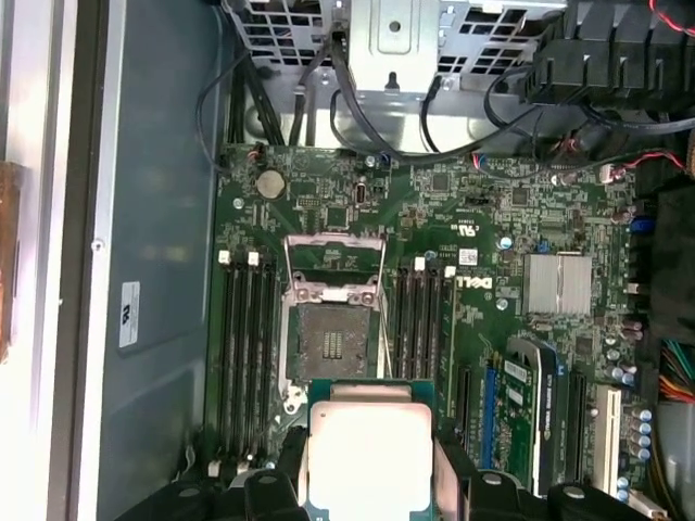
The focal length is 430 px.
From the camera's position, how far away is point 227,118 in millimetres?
330

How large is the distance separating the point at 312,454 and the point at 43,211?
1.043 ft

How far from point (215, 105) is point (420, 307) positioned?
0.673 feet

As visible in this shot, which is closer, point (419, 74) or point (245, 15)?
point (419, 74)

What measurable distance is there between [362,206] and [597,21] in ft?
0.580

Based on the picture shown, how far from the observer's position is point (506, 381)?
0.280 m

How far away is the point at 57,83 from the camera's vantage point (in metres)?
0.340

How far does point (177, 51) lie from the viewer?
0.785 ft

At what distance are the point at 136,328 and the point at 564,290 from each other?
0.273 m

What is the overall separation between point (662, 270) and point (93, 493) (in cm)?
33.2

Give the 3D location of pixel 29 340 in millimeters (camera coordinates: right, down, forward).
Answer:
(-251, 59, 338)

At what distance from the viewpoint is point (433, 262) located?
29.5cm

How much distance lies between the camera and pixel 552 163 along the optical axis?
30.8 cm

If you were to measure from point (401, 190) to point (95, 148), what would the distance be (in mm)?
204

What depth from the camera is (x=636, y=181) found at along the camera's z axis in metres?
0.310

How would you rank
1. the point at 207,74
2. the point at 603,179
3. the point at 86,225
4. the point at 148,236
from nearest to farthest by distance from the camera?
the point at 86,225
the point at 148,236
the point at 207,74
the point at 603,179

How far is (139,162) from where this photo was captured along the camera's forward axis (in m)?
0.204

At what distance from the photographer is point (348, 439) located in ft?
0.491

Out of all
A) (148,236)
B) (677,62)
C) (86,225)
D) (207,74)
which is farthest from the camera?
(207,74)

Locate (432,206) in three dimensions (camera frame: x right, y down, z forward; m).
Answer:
(0.063, -0.044, 0.314)

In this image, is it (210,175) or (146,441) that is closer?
(146,441)

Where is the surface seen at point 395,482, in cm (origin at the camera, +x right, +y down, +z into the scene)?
(1.7, 7.6, 15.0)

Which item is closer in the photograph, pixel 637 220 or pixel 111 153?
pixel 111 153
